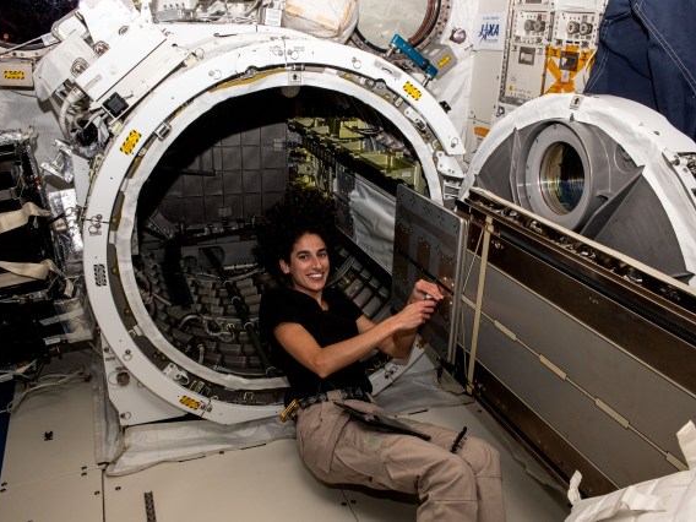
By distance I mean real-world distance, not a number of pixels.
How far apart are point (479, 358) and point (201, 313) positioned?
2.36 m

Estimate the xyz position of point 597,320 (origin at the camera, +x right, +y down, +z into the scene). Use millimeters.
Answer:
(836, 199, 2071)

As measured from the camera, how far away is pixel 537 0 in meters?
3.48

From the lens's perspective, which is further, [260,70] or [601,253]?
[260,70]

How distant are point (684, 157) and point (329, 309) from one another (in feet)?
5.87

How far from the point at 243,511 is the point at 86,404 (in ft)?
4.58

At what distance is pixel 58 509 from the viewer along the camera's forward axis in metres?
2.98

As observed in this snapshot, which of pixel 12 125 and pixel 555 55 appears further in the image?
pixel 12 125

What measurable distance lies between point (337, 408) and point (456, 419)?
113cm

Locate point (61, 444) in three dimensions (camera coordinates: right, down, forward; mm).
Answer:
(-1557, 998, 3440)

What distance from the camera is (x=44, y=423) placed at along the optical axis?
3620mm

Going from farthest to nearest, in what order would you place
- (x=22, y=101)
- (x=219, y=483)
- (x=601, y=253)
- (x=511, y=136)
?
1. (x=22, y=101)
2. (x=219, y=483)
3. (x=511, y=136)
4. (x=601, y=253)

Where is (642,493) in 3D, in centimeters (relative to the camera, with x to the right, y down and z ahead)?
(78, 62, 164)

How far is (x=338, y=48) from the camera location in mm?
3010

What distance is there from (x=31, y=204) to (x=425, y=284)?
7.02 feet

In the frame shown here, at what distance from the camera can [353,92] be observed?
122 inches

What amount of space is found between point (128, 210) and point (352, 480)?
1614 millimetres

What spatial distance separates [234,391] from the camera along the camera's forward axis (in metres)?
3.46

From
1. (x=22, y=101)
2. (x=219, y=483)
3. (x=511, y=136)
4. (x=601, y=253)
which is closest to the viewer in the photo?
(x=601, y=253)

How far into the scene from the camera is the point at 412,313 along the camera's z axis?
2.65 m

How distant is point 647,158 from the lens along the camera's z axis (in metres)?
1.98

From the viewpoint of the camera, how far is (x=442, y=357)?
2.96 m

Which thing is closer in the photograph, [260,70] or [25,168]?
[260,70]
